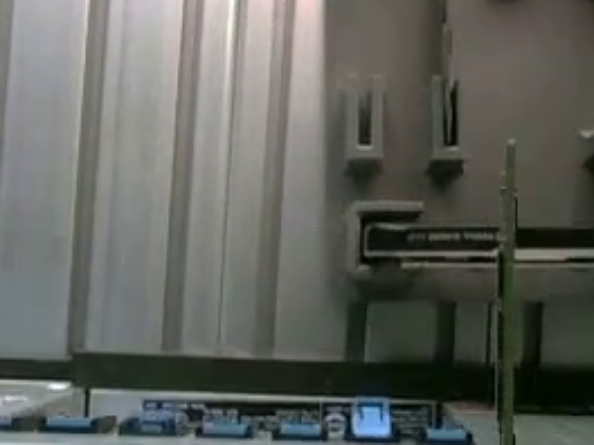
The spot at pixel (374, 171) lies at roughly 39.0cm from the camera.
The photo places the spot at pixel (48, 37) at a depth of 41.1cm.
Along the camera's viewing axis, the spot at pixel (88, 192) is 40.3cm out.
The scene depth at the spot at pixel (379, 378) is 37.7cm.
